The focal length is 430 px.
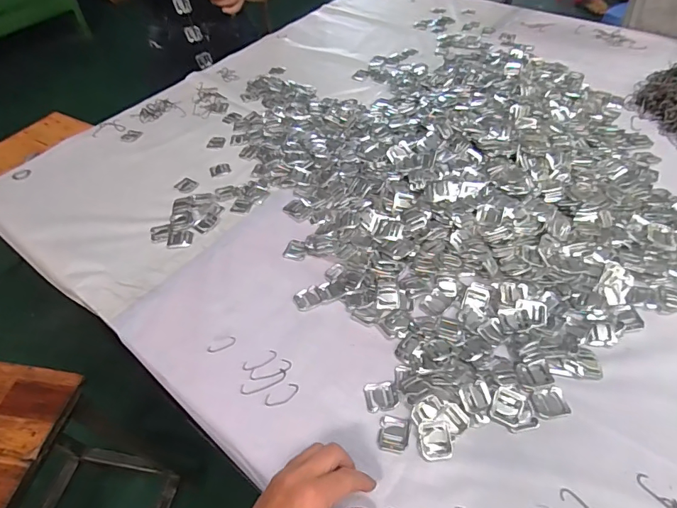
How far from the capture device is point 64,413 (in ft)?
2.152

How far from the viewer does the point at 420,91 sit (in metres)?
0.850

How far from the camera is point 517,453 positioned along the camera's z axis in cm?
42.5

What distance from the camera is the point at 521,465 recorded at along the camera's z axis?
0.418 m

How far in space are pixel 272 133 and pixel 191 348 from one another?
0.436 metres

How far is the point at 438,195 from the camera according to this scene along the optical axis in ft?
1.958

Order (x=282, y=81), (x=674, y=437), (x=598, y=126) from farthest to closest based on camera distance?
(x=282, y=81) → (x=598, y=126) → (x=674, y=437)

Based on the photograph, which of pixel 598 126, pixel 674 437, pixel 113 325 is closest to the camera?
pixel 674 437

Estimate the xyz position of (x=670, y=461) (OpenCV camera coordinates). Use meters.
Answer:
(0.316, 0.198, 0.415)

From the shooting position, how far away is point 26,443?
2.042 ft

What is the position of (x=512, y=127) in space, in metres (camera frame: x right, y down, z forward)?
(0.264, -0.192, 0.659)

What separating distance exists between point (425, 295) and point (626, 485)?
0.879 feet

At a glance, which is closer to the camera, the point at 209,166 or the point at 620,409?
the point at 620,409

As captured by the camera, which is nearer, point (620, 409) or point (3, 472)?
point (620, 409)

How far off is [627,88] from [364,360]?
0.770 m

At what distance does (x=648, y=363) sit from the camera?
473 millimetres

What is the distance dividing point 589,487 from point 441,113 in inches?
21.00

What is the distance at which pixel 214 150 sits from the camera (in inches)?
31.06

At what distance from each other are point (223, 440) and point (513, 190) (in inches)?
18.66

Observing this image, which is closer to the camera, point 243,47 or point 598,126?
point 598,126

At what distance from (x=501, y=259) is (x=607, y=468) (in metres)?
0.254

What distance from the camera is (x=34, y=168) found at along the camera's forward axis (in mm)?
780

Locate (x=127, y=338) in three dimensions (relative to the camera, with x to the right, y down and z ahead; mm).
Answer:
(-261, 105, 538)
